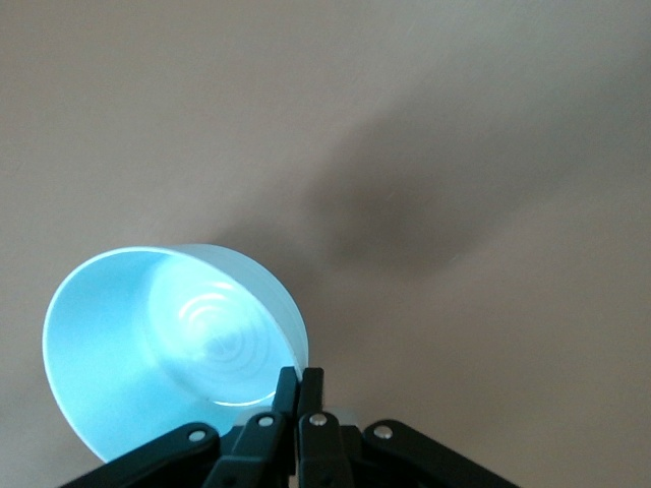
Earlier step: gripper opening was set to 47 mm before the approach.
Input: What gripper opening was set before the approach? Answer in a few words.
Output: 47 mm
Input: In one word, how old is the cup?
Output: Unknown
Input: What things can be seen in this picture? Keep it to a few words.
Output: A cup, black gripper fingers, a plain surface
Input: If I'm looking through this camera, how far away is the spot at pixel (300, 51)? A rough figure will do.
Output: 26 cm.
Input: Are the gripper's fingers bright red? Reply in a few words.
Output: No, they are black.
